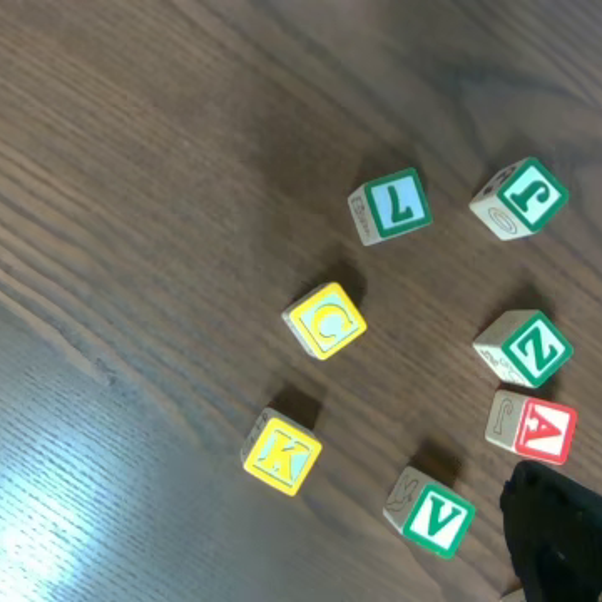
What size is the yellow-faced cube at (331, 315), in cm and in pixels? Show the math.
Real size ~ 3.3 cm
Edges: (298, 339), (351, 302)
Size in pixels = sqrt((351 - 298)**2 + (339 - 302)**2) = 65 px
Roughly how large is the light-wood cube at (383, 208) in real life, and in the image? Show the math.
Real size ~ 3.8 cm
Edges: (353, 219), (423, 195)
Size in pixels = sqrt((423 - 353)**2 + (219 - 195)**2) = 74 px
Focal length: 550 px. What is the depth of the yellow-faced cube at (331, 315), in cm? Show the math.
Distance = focal length * real size / size in pixels = 550 * 3.3 / 65 = 27.9 cm
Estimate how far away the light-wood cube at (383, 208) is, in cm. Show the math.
Distance = focal length * real size / size in pixels = 550 * 3.8 / 74 = 28.2 cm
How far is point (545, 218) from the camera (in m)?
0.284
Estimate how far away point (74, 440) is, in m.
0.294
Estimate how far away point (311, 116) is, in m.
0.309
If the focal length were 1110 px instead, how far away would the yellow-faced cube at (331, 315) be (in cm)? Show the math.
Distance = focal length * real size / size in pixels = 1110 * 3.3 / 65 = 56.4 cm
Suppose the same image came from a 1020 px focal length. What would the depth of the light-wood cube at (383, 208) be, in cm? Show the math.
Distance = focal length * real size / size in pixels = 1020 * 3.8 / 74 = 52.4 cm
